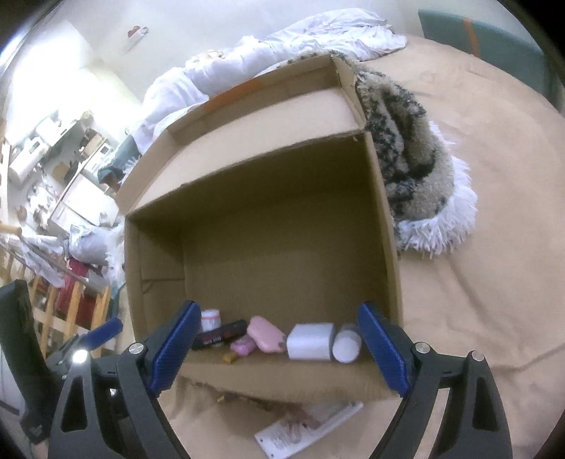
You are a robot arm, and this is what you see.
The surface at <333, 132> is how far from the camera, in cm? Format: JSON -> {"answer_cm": 12.9}
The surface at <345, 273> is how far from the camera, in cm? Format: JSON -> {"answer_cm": 21.6}
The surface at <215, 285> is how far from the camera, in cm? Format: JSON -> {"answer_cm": 28.3}
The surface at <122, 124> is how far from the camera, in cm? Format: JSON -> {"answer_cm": 217.5}
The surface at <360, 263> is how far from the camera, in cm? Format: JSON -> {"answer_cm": 21.1}
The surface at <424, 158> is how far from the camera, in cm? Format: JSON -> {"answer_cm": 21.6}
